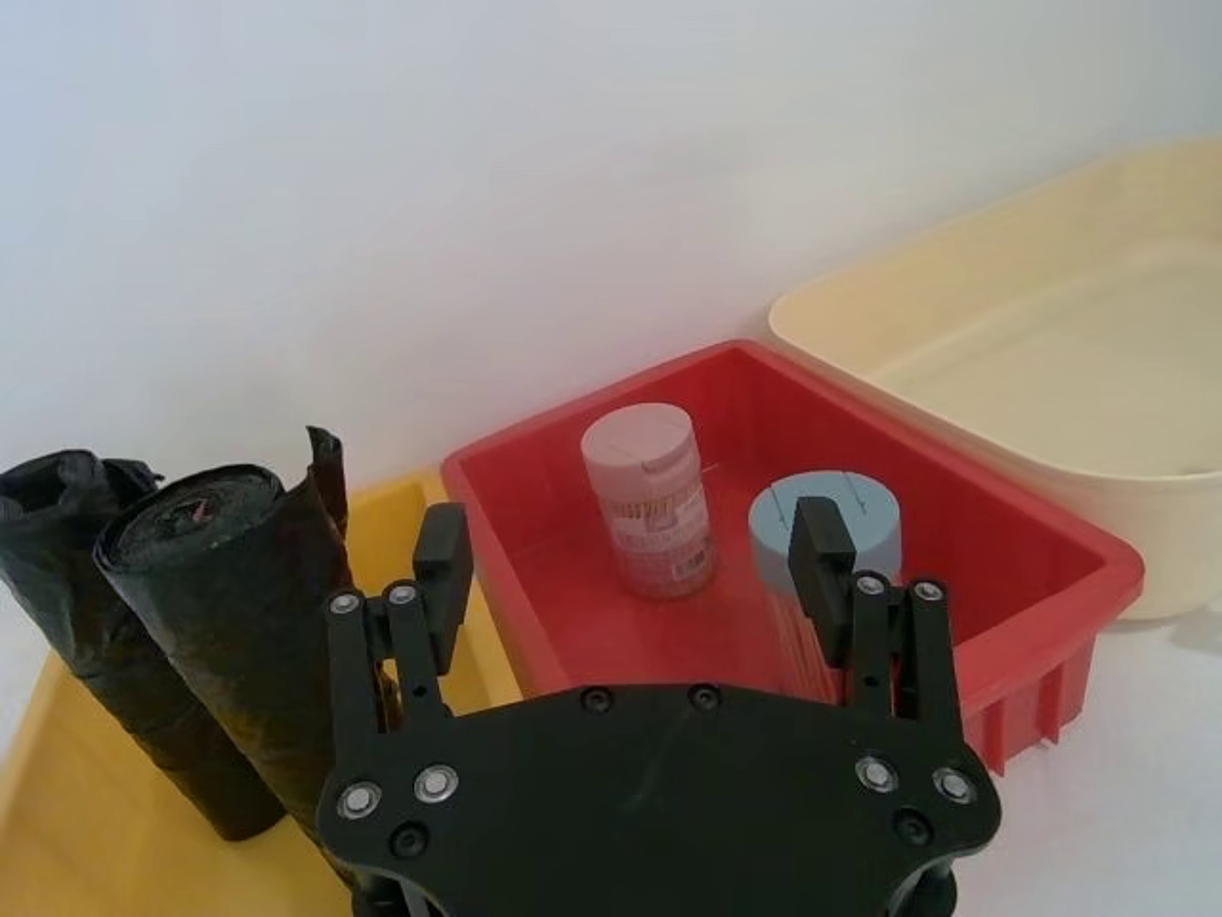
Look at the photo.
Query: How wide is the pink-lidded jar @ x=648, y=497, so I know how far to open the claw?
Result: about 4.9 centimetres
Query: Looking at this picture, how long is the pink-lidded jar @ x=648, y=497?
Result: about 9.6 centimetres
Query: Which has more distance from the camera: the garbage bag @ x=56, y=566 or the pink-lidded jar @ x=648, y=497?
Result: the pink-lidded jar
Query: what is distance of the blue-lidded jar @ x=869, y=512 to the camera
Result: about 26.5 centimetres
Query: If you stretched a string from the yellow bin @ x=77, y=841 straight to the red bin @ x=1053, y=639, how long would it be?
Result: about 34.9 centimetres
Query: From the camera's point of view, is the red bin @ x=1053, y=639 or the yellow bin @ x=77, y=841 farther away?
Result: the yellow bin
